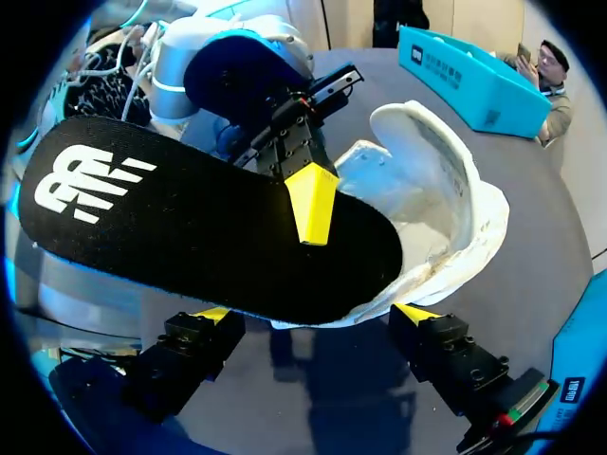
Operator: What's the z-distance of the insole at [189, 228] from the camera? In cm, please. Answer in a sentence.
Robot: The depth is 5.7 centimetres.
Operator: Report the depth value at the spot at [287, 123]. In cm, please. Tell me briefly.
Robot: 11.6 centimetres from the camera.
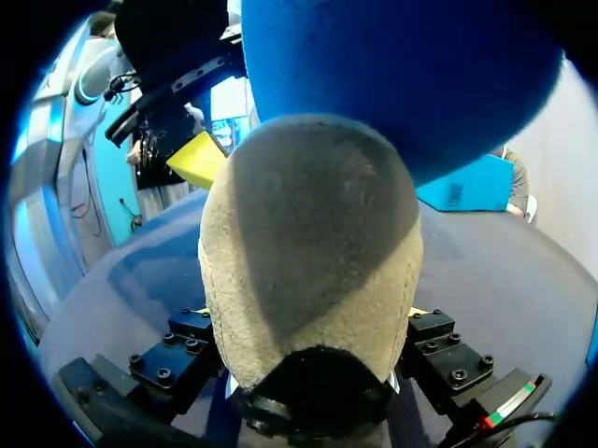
Operator: What's the z-distance of the spot at [152, 293] from the camera? In cm, please. Answer in a sentence.
Robot: The depth is 14.9 centimetres.
Operator: Report the depth value at the spot at [434, 221]. In cm, please. Tell me briefly.
Robot: 30.0 centimetres from the camera.
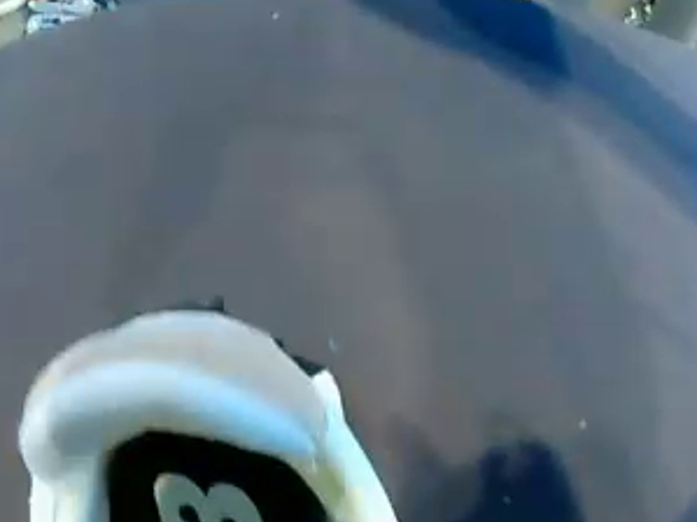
Operator: What's the z-distance of the black insole at [194, 518] from the camera? In cm, please. Answer in a sentence.
Robot: The depth is 10.0 centimetres.
Operator: Report the depth value at the spot at [607, 429]. In cm, please. Tell me briefly.
Robot: 19.5 centimetres from the camera.
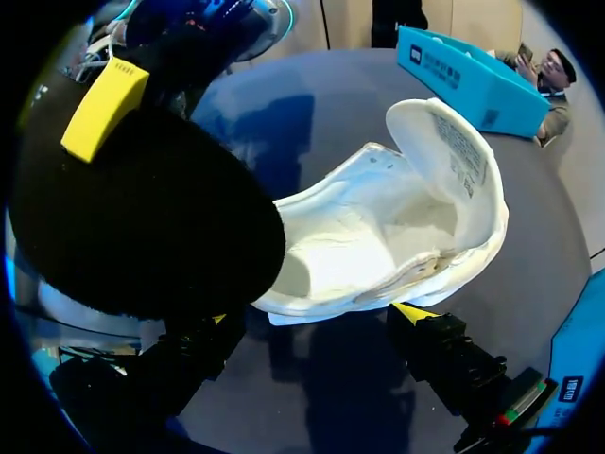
Operator: What's the z-distance of the spot at [361, 98] from the camera? In cm, please. Answer in a sentence.
Robot: The depth is 32.5 centimetres.
Operator: Report the depth value at the spot at [442, 98]. In cm, please. Tell me briefly.
Robot: 30.5 centimetres from the camera.
